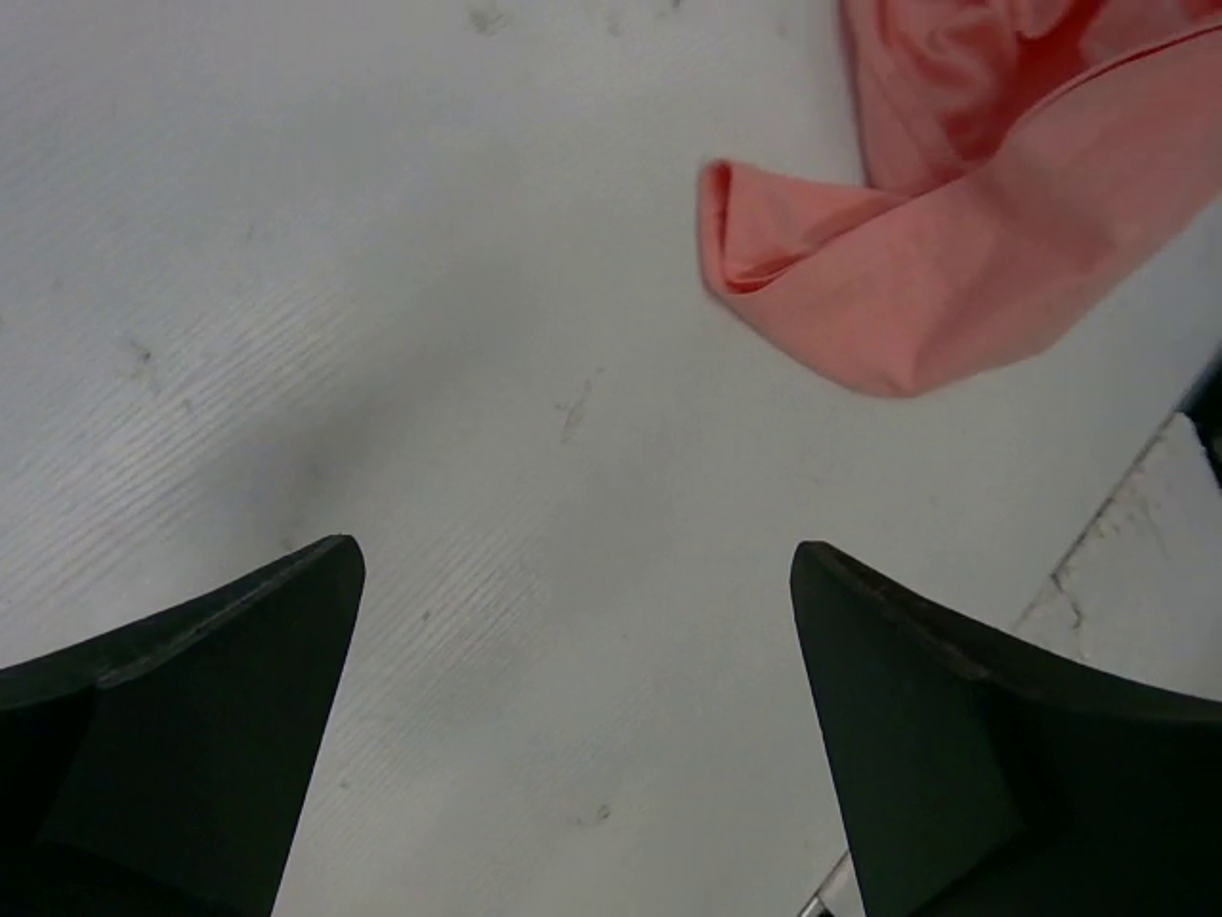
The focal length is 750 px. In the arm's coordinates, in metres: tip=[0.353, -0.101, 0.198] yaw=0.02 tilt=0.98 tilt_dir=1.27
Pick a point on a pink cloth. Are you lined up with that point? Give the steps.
Pink cloth: pixel (1041, 134)
Spot straight below the gripper: (415, 519)
Offset right in the picture ~ 0.248 m
Offset up in the picture ~ 0.168 m
Picture right, in the arm's axes = (cos(yaw), sin(yaw)) = (cos(0.02), sin(0.02)) = (1.000, 0.020)
Picture up, in the arm's axes = (-sin(yaw), cos(yaw)) = (-0.020, 1.000)
Move = offset right * picture right + offset up * picture up = 0.248 * (1.000, 0.020) + 0.168 * (-0.020, 1.000) = (0.245, 0.173) m
Target = tip + move = (0.353, -0.101) + (0.245, 0.173) = (0.598, 0.072) m
Distance to move = sqrt(0.245**2 + 0.173**2) = 0.300 m
Lined up (within 0.02 m)? 0.300 >= 0.02, so no
